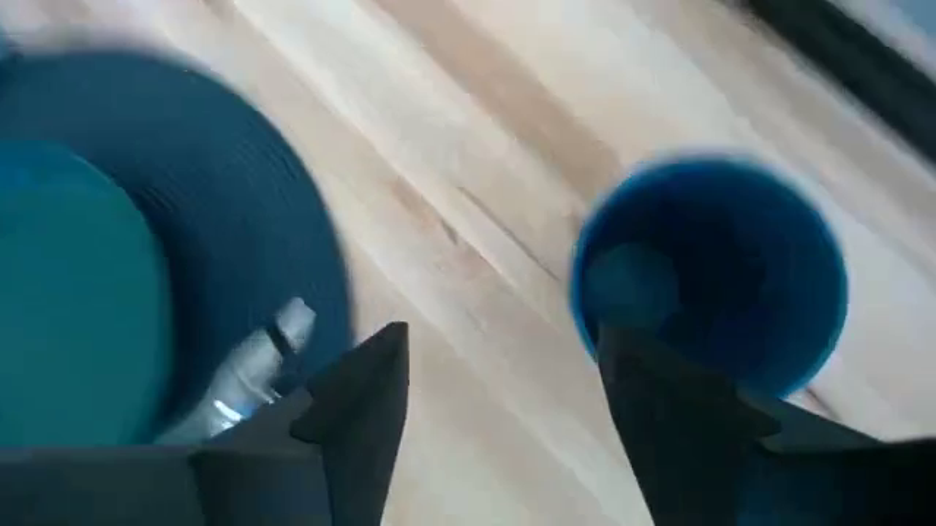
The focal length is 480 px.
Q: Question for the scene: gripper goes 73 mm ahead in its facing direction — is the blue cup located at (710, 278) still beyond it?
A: yep
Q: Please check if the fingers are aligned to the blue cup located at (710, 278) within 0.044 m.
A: nope
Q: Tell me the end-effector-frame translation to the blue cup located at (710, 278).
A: right by 101 mm / down by 25 mm / forward by 103 mm
